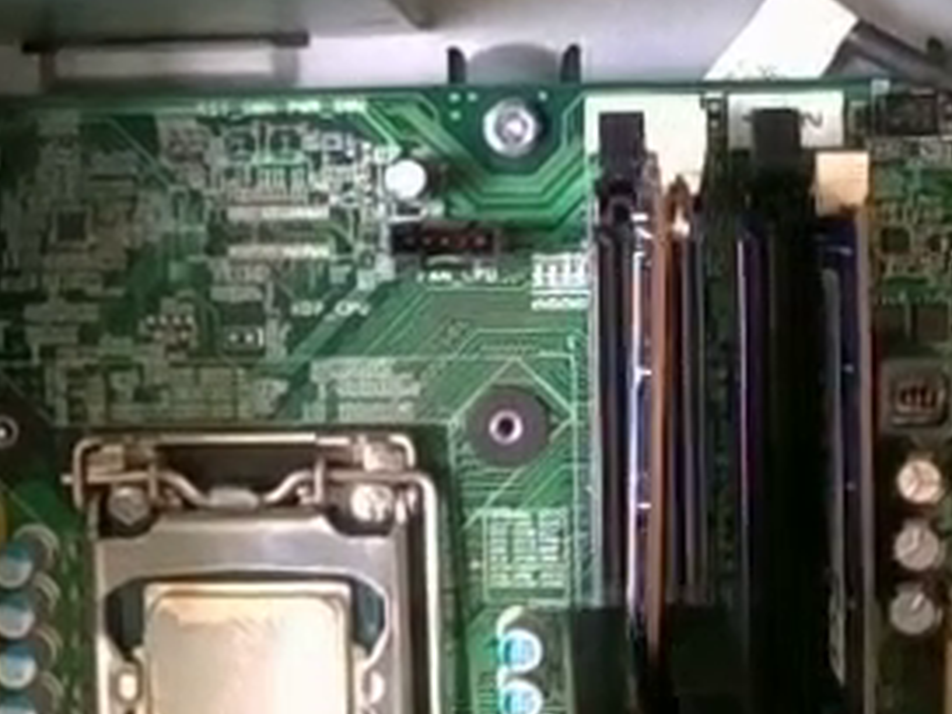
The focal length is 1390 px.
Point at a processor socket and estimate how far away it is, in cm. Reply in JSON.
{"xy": [264, 554], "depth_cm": 20.0}
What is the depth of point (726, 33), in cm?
20.7
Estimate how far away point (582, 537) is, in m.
0.202
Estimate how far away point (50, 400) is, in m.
0.204
